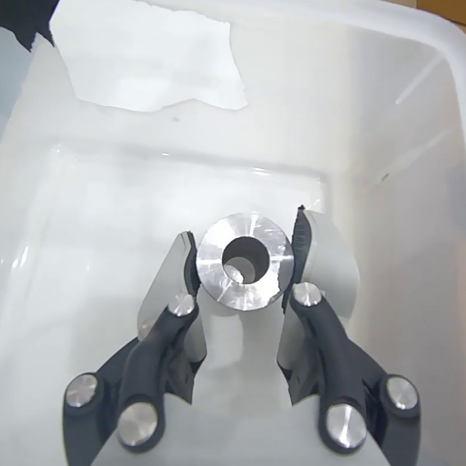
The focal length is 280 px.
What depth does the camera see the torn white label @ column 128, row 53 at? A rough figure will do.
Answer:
Looks like 0.10 m.
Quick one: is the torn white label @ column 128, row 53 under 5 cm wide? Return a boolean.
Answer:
False
